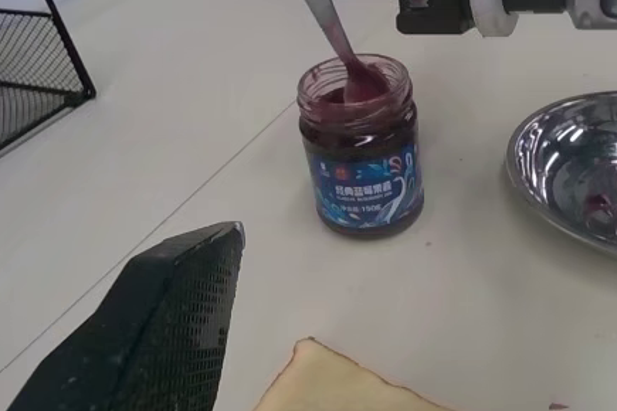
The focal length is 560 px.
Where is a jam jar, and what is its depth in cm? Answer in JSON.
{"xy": [359, 143], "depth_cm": 24.0}
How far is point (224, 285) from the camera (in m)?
0.092
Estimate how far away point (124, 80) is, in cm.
44.9
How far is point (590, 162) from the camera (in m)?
0.300
